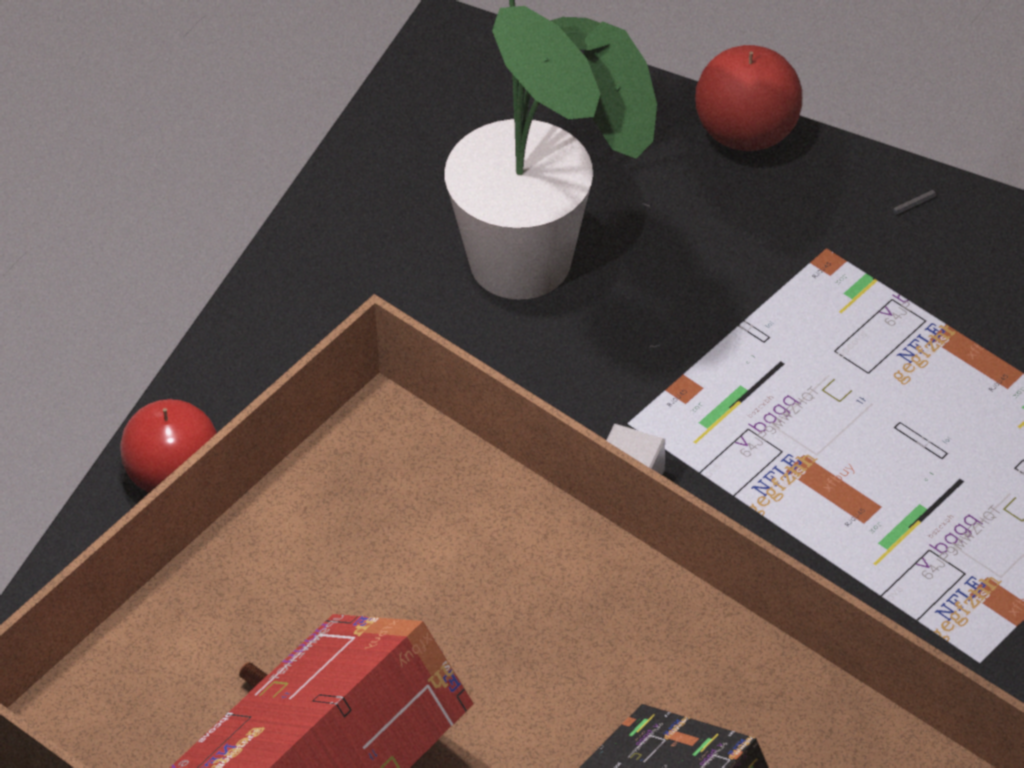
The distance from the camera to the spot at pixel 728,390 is 2.63 meters.
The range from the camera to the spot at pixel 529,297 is 2.69 meters.
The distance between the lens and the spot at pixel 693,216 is 2.74 meters.
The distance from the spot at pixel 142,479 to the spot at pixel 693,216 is 0.45 meters.
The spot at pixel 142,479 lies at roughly 2.55 meters from the camera.
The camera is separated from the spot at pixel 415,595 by 2.52 meters.
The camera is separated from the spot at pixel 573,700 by 2.47 meters.
